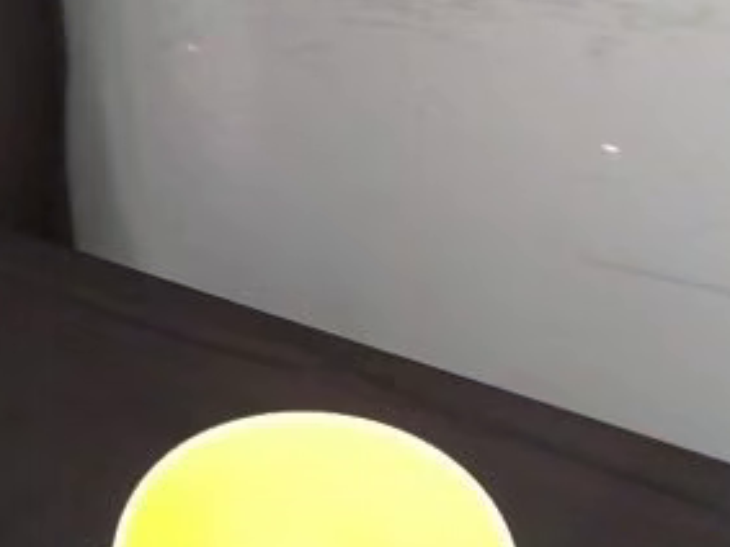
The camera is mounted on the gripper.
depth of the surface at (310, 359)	56.4 centimeters
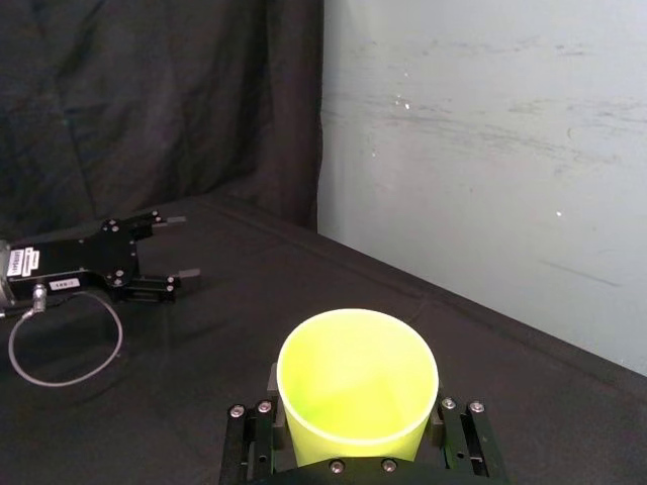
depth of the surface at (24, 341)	44.0 centimeters
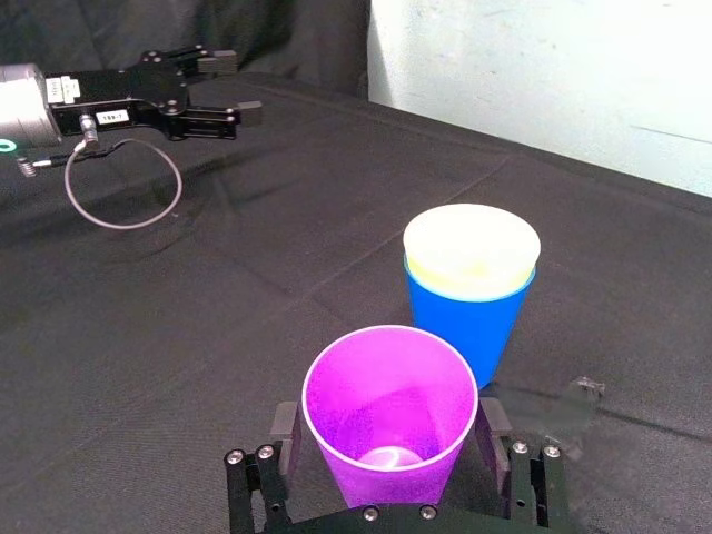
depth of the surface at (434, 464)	15.0 centimeters
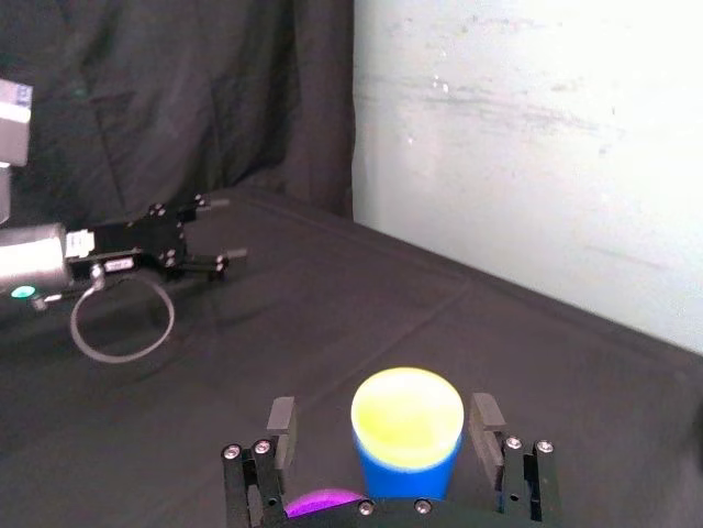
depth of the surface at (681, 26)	53.7 centimeters
